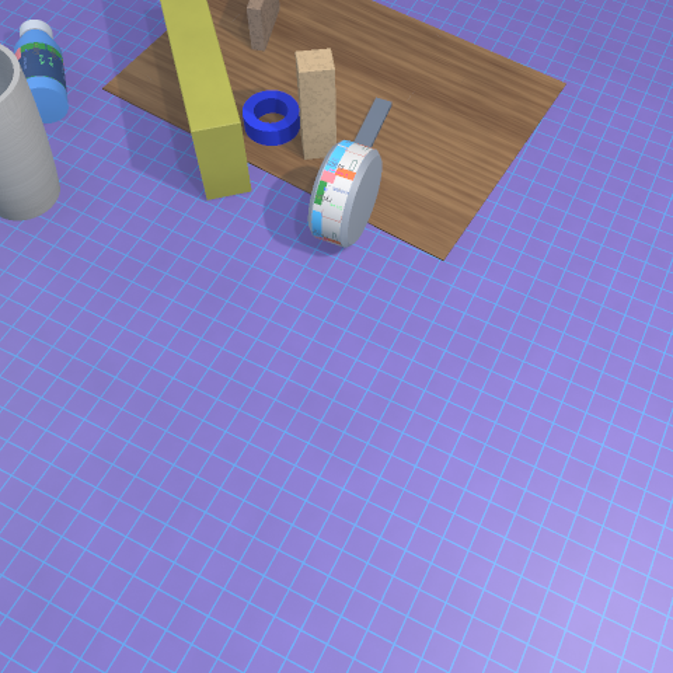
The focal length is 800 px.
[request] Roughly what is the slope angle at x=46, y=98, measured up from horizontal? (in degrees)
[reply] 90
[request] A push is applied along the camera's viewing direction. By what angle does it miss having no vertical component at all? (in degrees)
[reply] 60
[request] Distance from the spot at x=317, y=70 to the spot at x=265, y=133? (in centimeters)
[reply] 10.4
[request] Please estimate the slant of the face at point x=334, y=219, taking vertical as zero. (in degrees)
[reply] 21
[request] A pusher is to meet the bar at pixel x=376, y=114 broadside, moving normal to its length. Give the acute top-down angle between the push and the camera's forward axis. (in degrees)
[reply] 69
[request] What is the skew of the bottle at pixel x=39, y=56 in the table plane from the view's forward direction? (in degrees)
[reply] 13
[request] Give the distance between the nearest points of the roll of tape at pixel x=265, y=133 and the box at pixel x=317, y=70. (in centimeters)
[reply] 0.8
